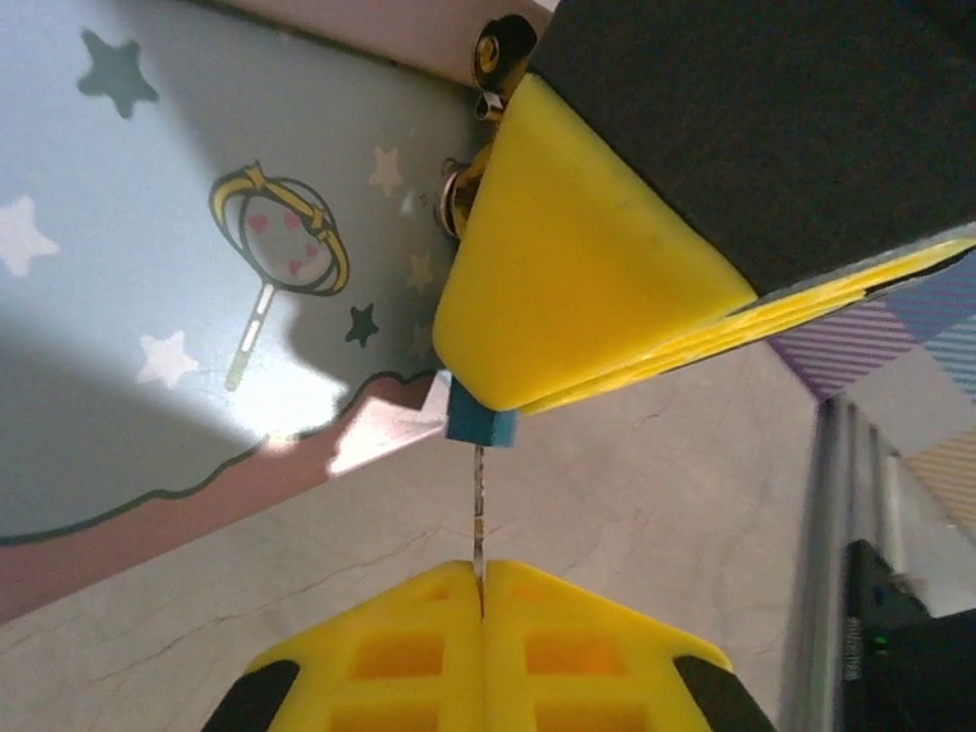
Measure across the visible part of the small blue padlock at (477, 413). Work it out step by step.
Physical span ≈ 1.0 cm
Opposite edges: (448, 407), (515, 421)
Span in the image = √((515 - 448)² + (421 - 407)²) = 68 px
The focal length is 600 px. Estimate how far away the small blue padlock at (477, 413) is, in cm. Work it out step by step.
Depth = focal length · physical span / span in the image = 600 · 1.0 / 68 = 8.8 cm
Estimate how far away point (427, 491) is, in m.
0.211
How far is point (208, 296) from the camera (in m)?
0.068
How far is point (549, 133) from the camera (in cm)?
6.4
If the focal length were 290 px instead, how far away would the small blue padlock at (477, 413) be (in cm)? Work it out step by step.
Depth = focal length · physical span / span in the image = 290 · 1.0 / 68 = 4.3 cm
